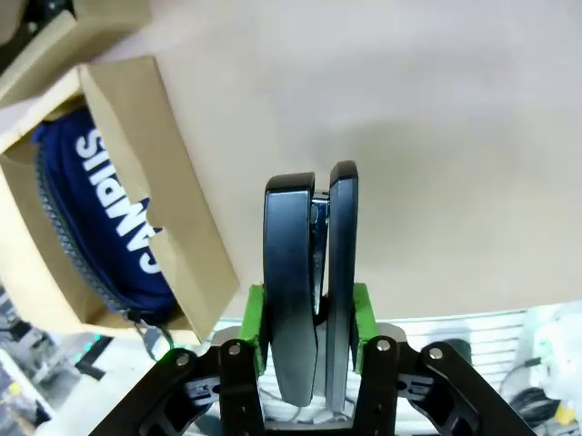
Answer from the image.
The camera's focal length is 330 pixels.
The distance of the stapler at pixel 309,263 from pixel 459,193 is about 17.1cm.
Judging by eye, the stapler at pixel 309,263 is 11.9cm from the camera.
From pixel 425,55 to pixel 455,214 it is 12.4cm.
Pixel 509,325 sits 42.4cm from the camera.
The estimated distance from pixel 509,325 to pixel 557,192 is 31.5cm.
